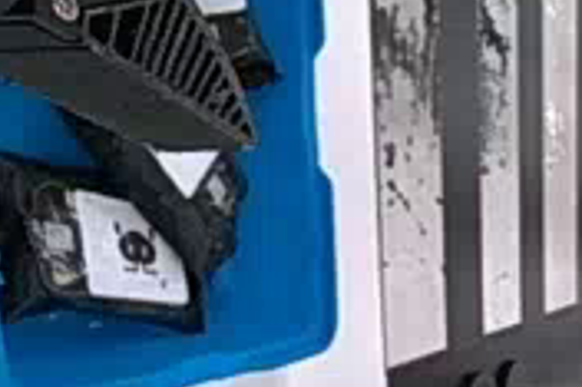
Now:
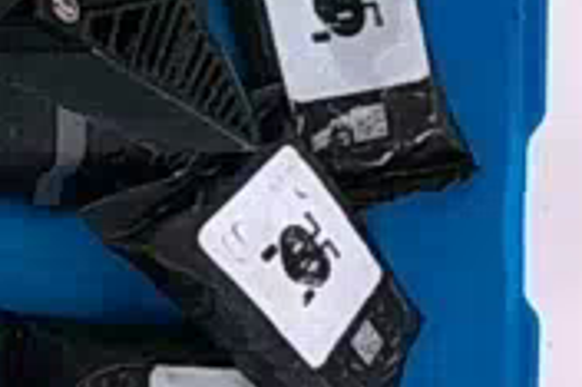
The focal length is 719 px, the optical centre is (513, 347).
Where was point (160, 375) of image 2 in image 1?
[81, 197]
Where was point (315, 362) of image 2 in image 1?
[186, 193]
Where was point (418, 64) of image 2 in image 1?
out of view
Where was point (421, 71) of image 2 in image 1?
[240, 4]
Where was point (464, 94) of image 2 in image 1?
[266, 25]
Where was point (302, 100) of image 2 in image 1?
hidden
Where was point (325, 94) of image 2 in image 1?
hidden
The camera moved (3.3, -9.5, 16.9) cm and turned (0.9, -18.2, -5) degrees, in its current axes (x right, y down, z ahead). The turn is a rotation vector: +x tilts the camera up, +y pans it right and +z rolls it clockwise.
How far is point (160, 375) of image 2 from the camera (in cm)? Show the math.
In image 1: (81, 197)
Lens distortion: small
Without the rotation = (81, 197) rotated by (-0.9, 18.2, 5) degrees = (362, 203)
Parallax in x = 362 - 160 = 202 px
Pixels from centre = 362 - 513 = -151 px
Depth = (focal length * move right - pixels from centre * move ahead) / parallax = (719 * 3.3 - (-151) * 16.9) / 202 = (2372.7 - (-2551.9)) / 202 = 4924.6 / 202 = 24.4 cm
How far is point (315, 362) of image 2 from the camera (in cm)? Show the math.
In image 1: (186, 193)
Lens distortion: small
Without the rotation = (186, 193) rotated by (-0.9, 18.2, 5) degrees = (447, 201)
Parallax in y = 201 - 362 = -161 px
Pixels from centre = 201 - 347 = -146 px
Depth = (focal length * move down - pixels from centre * move ahead) / parallax = (719 * (-9.5) - (-146) * 16.9) / (-161) = (-6830.5 - (-2467.4)) / (-161) = -4363.1 / (-161) = 27.1 cm
